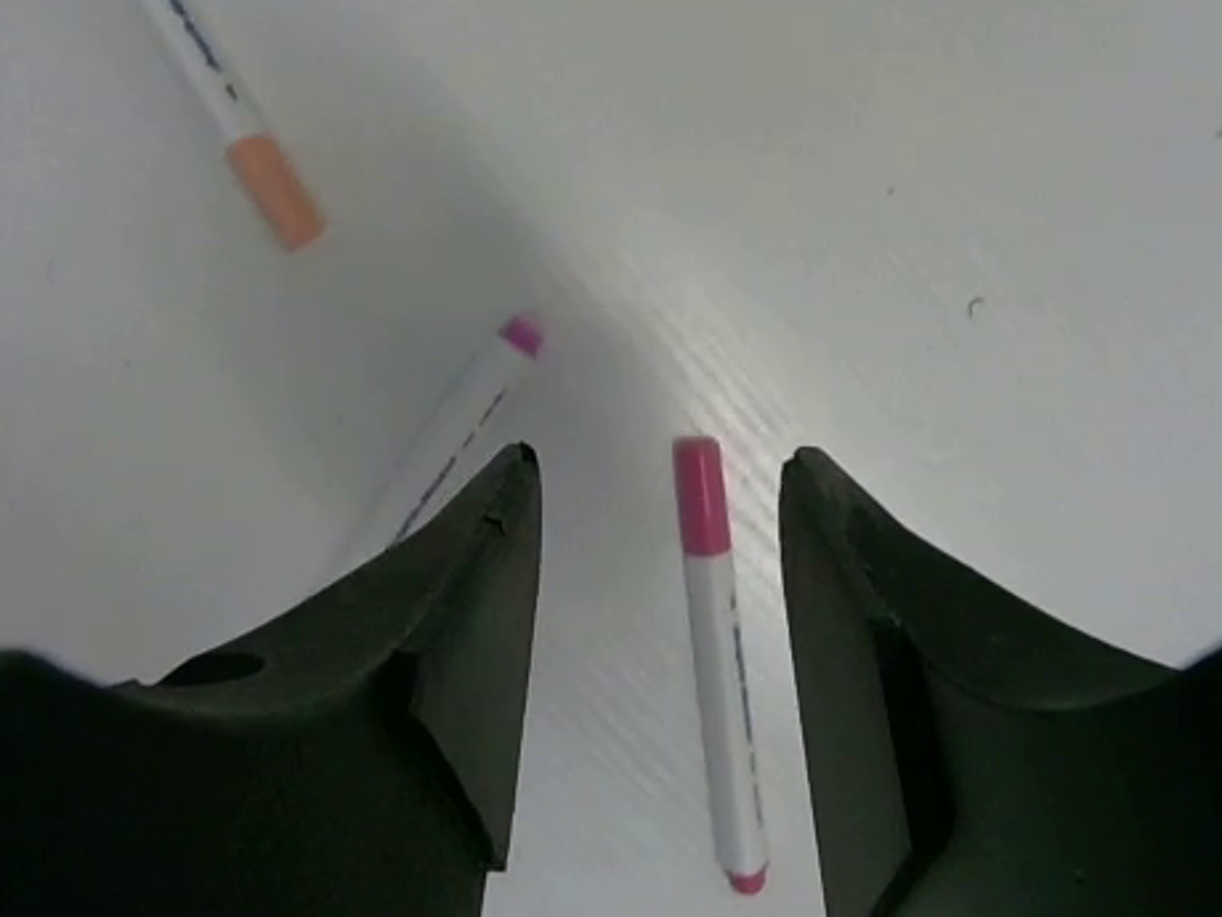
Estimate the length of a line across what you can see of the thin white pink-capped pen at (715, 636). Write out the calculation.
Physical span: about 12.5 cm
Edges: (693, 436), (745, 893)
Span in the image = sqrt((745 - 693)^2 + (893 - 436)^2) = 460 px
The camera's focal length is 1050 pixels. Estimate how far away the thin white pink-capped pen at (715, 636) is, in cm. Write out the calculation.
Distance = focal length * physical span / span in the image = 1050 * 12.5 / 460 = 28.5 cm
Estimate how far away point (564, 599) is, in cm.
28.5
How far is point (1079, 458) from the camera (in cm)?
29.9
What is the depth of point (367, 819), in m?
0.063
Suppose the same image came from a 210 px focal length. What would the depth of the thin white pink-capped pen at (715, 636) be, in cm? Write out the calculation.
Distance = focal length * physical span / span in the image = 210 * 12.5 / 460 = 5.7 cm
